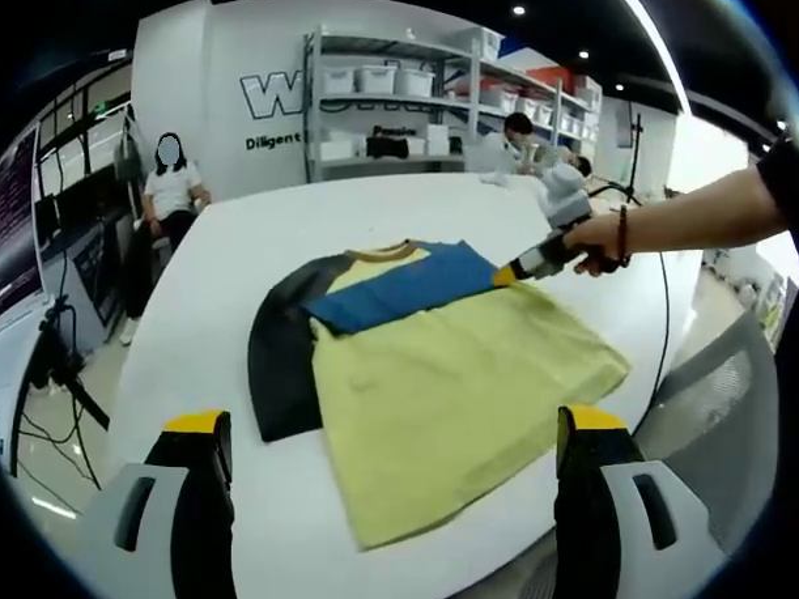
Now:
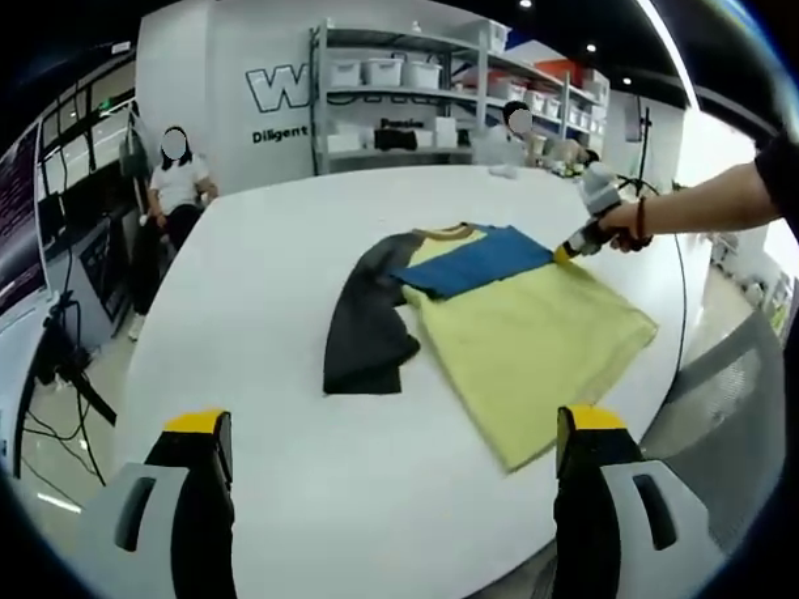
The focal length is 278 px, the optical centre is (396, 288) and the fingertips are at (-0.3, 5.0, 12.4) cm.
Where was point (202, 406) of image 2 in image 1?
[198, 408]
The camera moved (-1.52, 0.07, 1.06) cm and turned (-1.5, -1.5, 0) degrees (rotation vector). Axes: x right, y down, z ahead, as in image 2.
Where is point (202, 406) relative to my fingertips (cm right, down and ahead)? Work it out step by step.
In image 1: (198, 408)
Lens distortion: too large to triangulate
Depth: about 21.5 cm
Right of the camera: about -19.9 cm
Down from the camera: about 12.0 cm
Offset = (right, down, depth) - fingertips = (-19.9, 12.0, 21.5) - (-0.3, 5.0, 12.4) = (-19.6, 7.0, 9.1) cm
Would closing now pinch that exact spot? no
